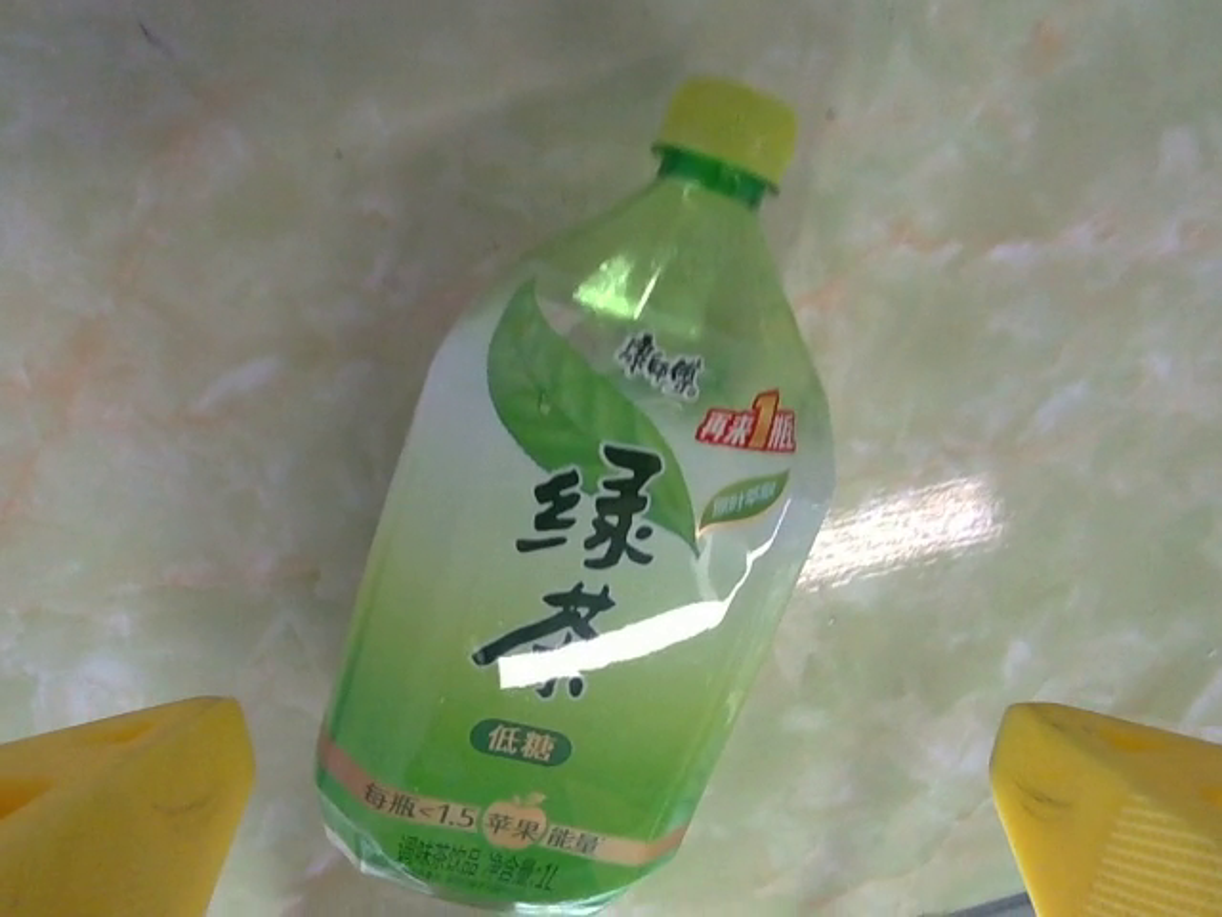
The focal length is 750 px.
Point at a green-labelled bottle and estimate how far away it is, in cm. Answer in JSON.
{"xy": [608, 497], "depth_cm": 15.2}
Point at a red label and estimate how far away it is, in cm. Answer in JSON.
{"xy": [766, 428], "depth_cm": 15.6}
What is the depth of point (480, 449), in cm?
14.8
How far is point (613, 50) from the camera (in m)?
0.201
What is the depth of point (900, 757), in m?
0.276
